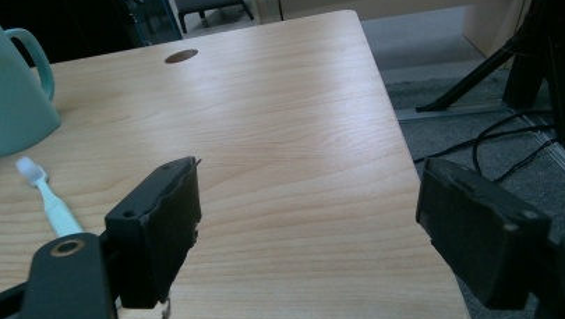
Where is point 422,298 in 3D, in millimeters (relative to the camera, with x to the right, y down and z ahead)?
(56, 56, 120)

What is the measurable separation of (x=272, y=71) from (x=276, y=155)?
0.479ft

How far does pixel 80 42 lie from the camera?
1304 millimetres

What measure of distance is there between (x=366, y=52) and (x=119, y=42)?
1.490 m

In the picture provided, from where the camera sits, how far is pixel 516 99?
119.4 cm

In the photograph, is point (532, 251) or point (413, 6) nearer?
point (532, 251)

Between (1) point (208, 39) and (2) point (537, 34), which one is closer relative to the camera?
(1) point (208, 39)

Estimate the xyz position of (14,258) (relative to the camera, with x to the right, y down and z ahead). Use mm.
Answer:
(-161, 60, 182)

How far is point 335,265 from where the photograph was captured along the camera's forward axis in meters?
0.138

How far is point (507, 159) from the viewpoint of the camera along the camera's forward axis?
1.026 metres

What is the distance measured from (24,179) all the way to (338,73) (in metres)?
0.289

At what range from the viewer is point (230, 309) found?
0.132 m

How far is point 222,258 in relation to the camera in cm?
15.3

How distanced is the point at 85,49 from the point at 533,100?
1886mm

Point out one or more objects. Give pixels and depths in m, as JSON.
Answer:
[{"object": "mug", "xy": [13, 96], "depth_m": 0.281}]

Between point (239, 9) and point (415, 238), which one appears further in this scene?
point (239, 9)

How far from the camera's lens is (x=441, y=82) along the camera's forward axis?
1488 millimetres

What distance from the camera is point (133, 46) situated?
1511 mm
